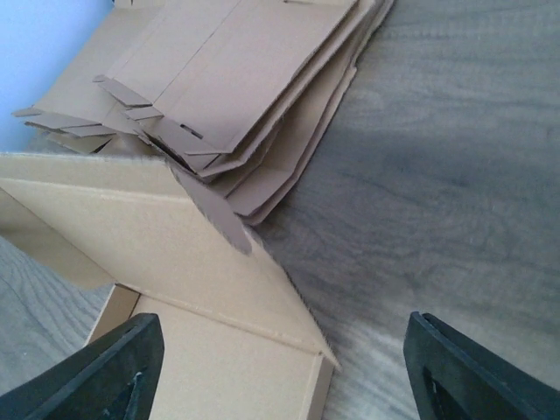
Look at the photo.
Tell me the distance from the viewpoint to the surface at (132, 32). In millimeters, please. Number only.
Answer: 581
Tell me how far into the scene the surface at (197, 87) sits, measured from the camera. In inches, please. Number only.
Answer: 16.2
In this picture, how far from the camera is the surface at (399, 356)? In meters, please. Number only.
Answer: 0.212
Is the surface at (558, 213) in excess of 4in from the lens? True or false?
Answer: True.
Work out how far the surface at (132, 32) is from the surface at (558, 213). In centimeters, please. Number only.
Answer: 64.2
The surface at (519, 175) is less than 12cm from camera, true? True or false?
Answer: False.
